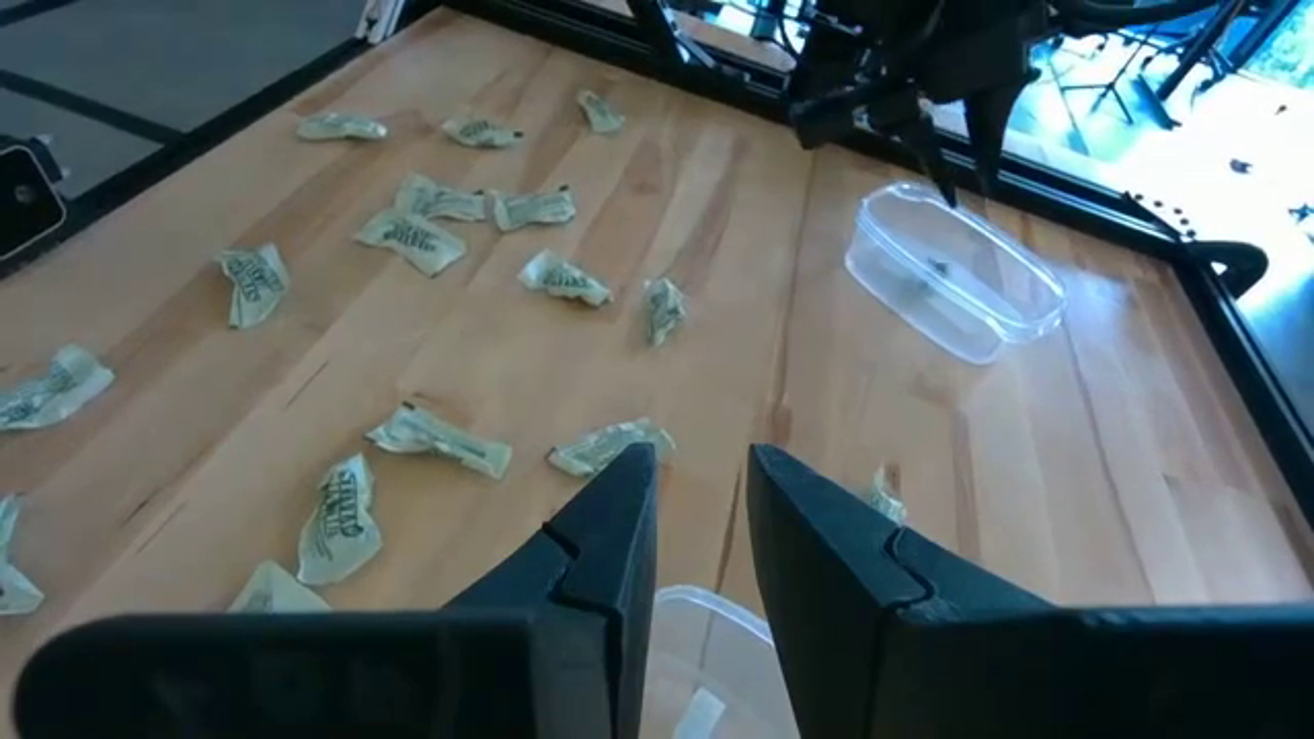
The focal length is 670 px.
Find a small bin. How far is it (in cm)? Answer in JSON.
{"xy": [933, 259], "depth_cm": 46.0}
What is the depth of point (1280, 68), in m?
3.631
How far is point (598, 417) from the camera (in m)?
0.343
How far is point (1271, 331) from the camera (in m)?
0.539
